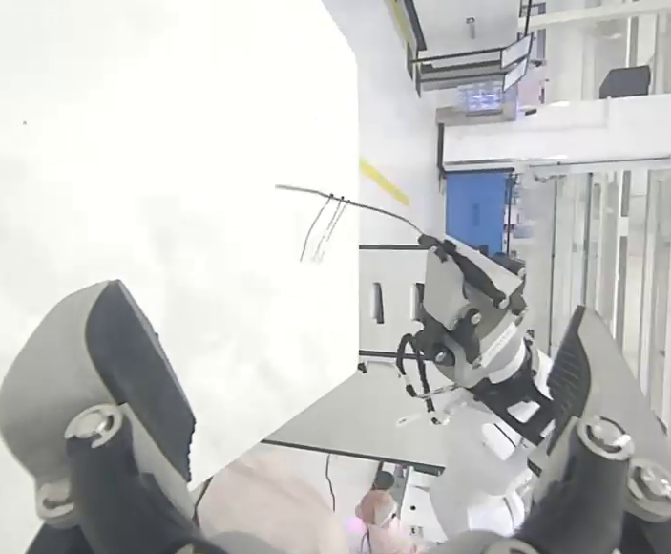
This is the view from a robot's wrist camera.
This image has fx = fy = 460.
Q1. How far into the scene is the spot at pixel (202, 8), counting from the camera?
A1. Approximately 38 centimeters

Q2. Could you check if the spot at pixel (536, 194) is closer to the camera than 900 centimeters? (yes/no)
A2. Yes

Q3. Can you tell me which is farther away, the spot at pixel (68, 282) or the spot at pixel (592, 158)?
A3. The spot at pixel (592, 158)

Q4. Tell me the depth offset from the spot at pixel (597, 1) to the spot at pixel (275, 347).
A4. Approximately -395 centimeters

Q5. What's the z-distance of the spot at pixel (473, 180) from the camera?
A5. Approximately 456 centimeters

